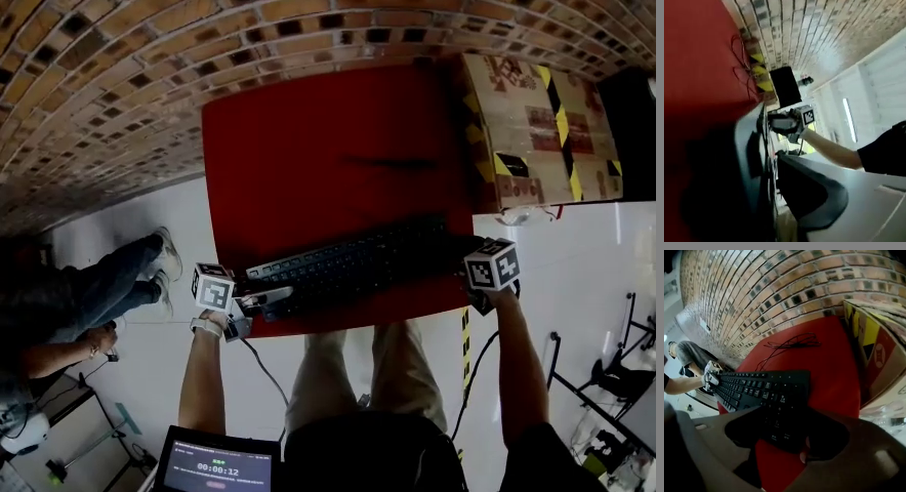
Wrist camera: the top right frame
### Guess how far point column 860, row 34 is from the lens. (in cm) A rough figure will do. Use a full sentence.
Measured from the camera, point column 860, row 34 is 81 centimetres away.

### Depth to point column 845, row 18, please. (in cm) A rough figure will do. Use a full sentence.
From the viewpoint of this photo, point column 845, row 18 is 55 centimetres away.

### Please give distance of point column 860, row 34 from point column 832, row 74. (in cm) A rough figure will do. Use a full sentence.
The 3D distance between point column 860, row 34 and point column 832, row 74 comes to 167 centimetres.

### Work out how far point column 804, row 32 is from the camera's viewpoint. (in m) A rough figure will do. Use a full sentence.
The estimated depth of point column 804, row 32 from the camera is 0.63 metres.

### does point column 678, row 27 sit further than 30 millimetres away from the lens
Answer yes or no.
Yes

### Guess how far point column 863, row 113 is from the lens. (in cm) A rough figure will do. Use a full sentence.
Point column 863, row 113 appears at a camera distance of 300 centimetres.

